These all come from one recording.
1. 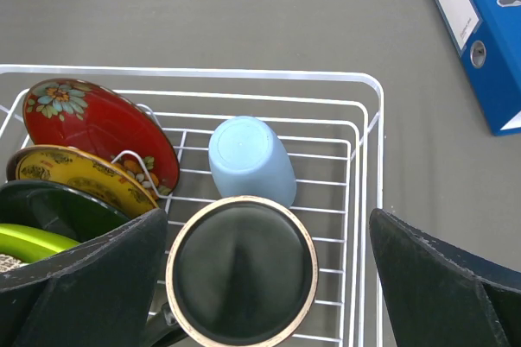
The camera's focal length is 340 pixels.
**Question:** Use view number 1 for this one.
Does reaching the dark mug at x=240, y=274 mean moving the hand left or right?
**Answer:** I'm going with left.

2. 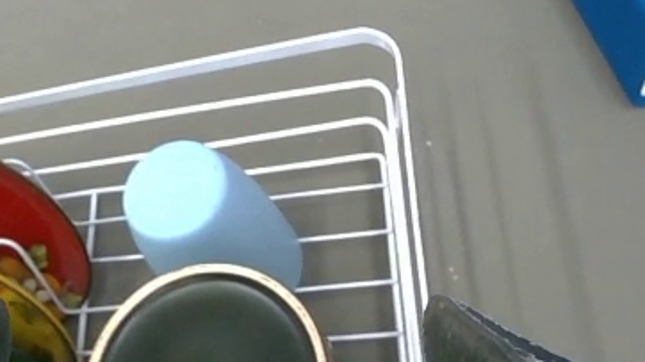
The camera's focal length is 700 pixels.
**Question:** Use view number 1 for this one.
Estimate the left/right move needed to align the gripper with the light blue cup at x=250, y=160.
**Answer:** 15 mm to the left, more or less.

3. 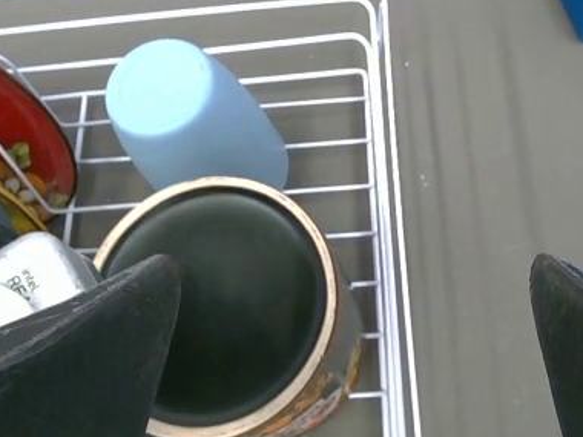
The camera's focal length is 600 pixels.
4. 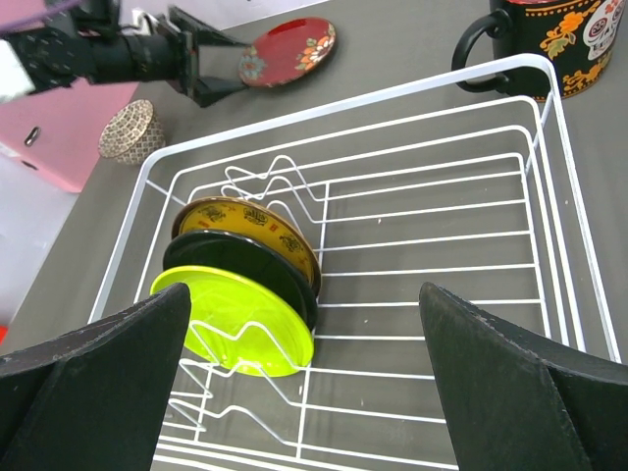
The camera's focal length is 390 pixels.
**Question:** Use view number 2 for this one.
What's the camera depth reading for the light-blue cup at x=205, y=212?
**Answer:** 315 mm from the camera.

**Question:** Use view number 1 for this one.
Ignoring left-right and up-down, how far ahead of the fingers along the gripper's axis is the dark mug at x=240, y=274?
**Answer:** That'd be 6 mm.

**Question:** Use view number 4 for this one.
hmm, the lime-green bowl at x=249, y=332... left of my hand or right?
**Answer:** Should be left.

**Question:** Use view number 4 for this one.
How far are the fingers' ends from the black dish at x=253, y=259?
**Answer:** 168 mm in a straight line.

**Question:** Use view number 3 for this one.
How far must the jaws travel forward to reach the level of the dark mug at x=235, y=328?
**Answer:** I'd say 27 mm.

